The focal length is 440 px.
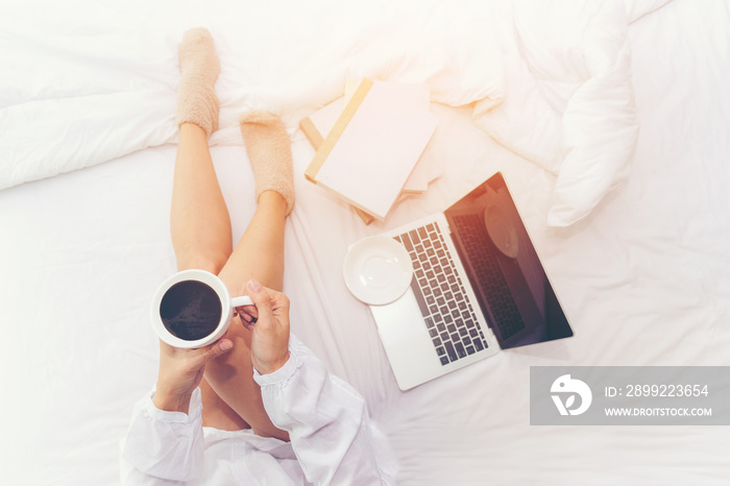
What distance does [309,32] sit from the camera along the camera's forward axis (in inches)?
41.6

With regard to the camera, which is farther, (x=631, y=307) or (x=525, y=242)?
(x=631, y=307)

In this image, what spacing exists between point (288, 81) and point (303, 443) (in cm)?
77

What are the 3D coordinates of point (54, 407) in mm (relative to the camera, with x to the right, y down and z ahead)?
(-581, 307, 823)

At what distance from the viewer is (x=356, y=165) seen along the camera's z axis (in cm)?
92

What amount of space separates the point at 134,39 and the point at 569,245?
1080 millimetres

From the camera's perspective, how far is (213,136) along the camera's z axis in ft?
3.38

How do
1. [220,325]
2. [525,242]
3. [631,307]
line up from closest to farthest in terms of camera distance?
1. [220,325]
2. [525,242]
3. [631,307]

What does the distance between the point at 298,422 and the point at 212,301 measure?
256 mm

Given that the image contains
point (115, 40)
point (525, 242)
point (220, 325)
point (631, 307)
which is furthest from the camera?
point (115, 40)

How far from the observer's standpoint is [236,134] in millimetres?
1037

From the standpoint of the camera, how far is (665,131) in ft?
3.00

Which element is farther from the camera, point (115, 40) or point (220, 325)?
point (115, 40)

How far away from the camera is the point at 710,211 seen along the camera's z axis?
0.86 m

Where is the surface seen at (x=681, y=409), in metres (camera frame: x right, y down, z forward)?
(0.57, 0.30, 0.79)

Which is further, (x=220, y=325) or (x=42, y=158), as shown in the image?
(x=42, y=158)

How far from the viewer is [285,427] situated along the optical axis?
699 mm

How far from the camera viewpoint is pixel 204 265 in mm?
833

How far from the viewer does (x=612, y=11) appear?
0.91 meters

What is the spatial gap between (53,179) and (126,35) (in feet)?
1.22

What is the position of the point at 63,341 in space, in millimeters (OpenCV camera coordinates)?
(-589, 192, 858)

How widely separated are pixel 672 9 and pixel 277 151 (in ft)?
3.12

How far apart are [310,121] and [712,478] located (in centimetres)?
98
